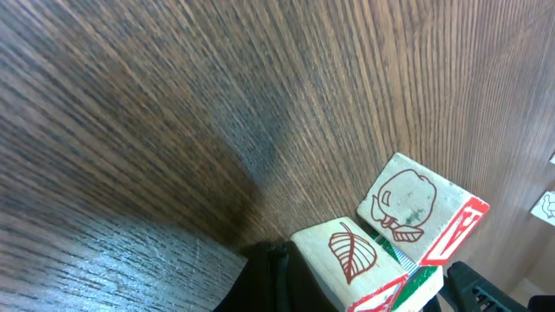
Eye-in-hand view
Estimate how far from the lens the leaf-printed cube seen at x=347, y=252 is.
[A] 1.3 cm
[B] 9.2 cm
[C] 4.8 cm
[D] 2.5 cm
[B] 9.2 cm

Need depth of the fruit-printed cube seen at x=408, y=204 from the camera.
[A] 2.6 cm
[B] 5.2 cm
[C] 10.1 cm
[C] 10.1 cm

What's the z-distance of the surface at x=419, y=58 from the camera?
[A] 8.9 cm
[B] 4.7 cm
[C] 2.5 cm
[A] 8.9 cm

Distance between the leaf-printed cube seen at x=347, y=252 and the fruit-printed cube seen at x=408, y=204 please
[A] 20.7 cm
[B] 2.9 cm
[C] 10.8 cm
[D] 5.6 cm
[B] 2.9 cm

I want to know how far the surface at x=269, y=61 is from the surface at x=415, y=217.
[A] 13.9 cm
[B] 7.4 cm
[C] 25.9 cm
[B] 7.4 cm

